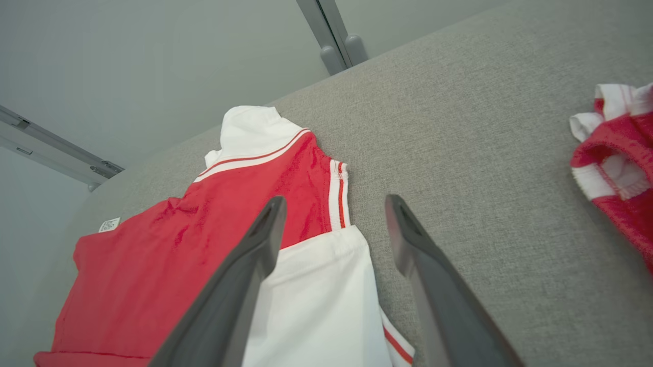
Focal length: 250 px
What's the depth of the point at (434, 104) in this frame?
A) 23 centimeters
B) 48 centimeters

A) 23 centimeters

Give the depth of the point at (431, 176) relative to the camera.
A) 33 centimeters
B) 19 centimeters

B) 19 centimeters

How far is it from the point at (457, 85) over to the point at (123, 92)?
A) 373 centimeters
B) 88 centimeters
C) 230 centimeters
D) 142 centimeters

B) 88 centimeters

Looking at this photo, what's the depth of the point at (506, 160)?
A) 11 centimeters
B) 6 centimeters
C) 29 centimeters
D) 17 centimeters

D) 17 centimeters

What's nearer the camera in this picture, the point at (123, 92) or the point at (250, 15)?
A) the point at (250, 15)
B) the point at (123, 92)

A) the point at (250, 15)

